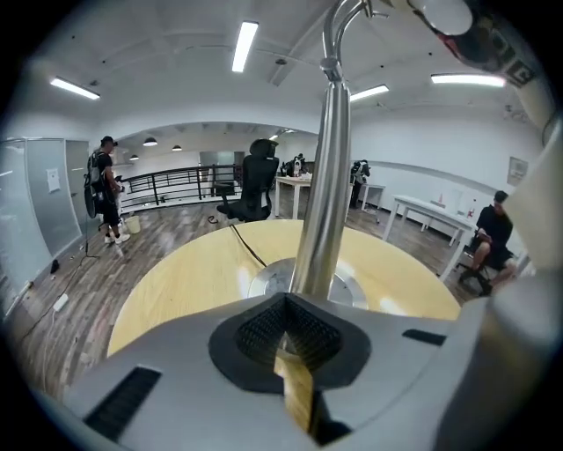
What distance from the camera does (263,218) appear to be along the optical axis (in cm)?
146.7

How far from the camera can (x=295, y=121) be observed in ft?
10.42

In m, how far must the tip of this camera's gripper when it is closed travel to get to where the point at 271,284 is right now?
0.06

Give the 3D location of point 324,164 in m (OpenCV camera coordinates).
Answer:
(0.030, -0.046, 0.091)

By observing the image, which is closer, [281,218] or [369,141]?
[281,218]

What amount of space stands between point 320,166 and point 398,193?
4413mm

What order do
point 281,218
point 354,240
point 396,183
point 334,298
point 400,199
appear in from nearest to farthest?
1. point 334,298
2. point 354,240
3. point 400,199
4. point 281,218
5. point 396,183

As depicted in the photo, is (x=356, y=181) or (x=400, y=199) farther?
(x=356, y=181)

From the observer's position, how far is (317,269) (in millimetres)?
116

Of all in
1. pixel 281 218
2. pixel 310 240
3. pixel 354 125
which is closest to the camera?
pixel 310 240

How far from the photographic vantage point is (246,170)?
1086 millimetres

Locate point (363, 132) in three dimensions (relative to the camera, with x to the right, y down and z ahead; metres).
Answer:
(2.558, -3.002, 3.360)

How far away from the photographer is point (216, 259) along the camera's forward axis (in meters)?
0.25

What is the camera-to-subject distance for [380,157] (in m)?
3.16

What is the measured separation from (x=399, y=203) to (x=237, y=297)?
1596 mm

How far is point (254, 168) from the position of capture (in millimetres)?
1115

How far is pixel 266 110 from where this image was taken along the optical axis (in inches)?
111.07

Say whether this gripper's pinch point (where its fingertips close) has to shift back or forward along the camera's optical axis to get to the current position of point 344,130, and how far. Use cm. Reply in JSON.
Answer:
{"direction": "back", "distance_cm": 2.8}

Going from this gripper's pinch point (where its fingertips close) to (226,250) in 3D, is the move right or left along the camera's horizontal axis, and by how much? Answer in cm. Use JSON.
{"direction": "left", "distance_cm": 13.7}

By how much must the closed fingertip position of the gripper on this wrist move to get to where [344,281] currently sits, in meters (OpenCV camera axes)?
(0.078, 0.025, 0.062)

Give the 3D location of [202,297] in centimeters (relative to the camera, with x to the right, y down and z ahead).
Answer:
(-12.0, 10.5, 16.5)

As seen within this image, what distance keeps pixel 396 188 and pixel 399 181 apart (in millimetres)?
246

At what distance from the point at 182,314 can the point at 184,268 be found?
0.11m

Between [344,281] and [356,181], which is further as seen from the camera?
[356,181]

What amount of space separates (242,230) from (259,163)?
950mm

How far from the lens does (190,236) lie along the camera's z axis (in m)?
1.64

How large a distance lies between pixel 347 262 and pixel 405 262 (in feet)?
0.54
